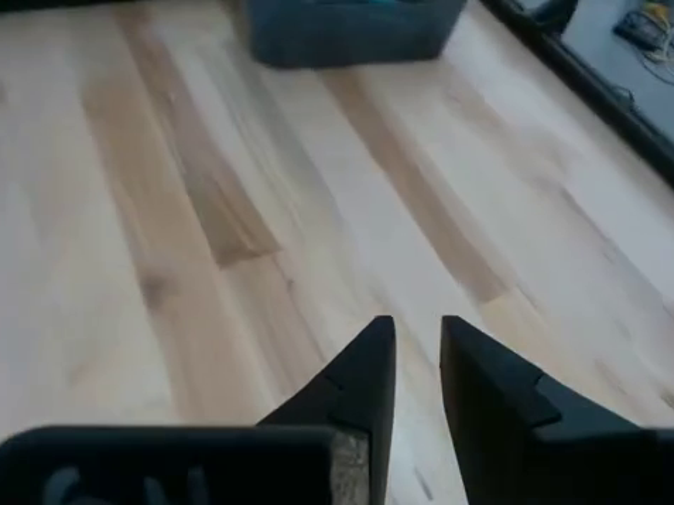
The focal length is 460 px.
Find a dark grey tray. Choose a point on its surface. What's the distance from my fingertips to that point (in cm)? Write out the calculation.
Where the fingertips would meet: at (422, 333), depth: about 10.9 cm
Dark grey tray: at (356, 33), depth: about 37.5 cm
Forward = object depth - fingertip depth = 37.5 - 10.9 = 26.6 cm
Right of the fingertips: about -2.8 cm
Down from the fingertips: about -20.0 cm
Total distance = sqrt(forward^2 + right^2 + down^2) = sqrt(26.6^2 + (-2.8)^2 + (-20.0)^2) = 33.4 cm
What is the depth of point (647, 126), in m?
0.402
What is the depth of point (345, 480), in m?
0.039
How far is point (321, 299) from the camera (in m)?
0.270
